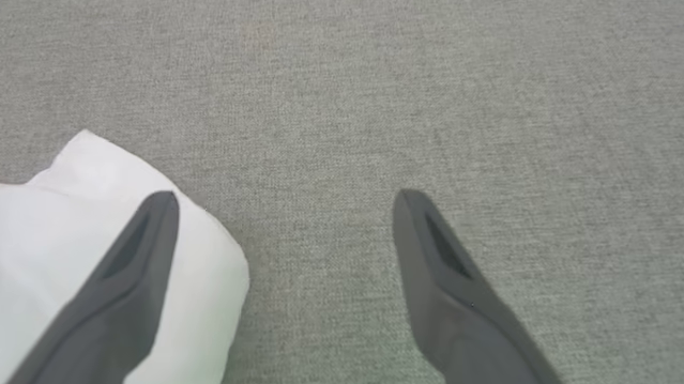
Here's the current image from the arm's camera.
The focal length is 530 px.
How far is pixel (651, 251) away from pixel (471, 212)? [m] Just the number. 0.056
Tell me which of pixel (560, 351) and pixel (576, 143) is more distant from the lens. pixel (576, 143)
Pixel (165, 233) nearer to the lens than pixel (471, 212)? Yep
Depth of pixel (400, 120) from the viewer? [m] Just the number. 0.211
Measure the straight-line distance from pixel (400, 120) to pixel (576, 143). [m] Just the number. 0.064
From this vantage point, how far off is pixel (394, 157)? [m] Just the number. 0.202
